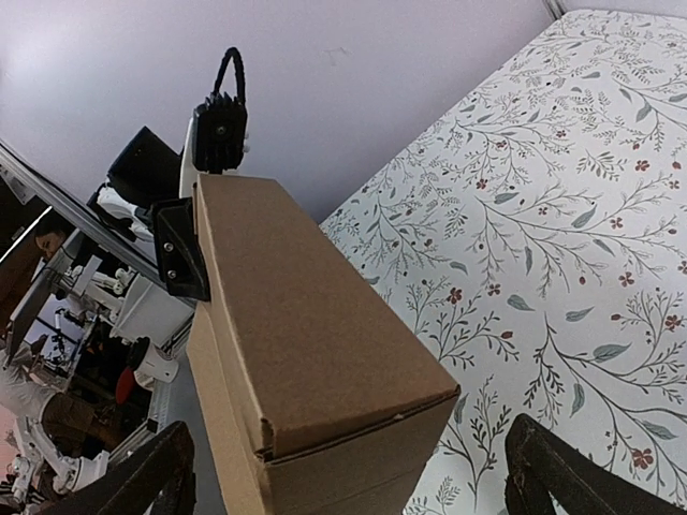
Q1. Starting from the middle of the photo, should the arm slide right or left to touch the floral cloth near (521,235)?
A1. right

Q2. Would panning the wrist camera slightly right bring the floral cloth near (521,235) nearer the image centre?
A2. yes

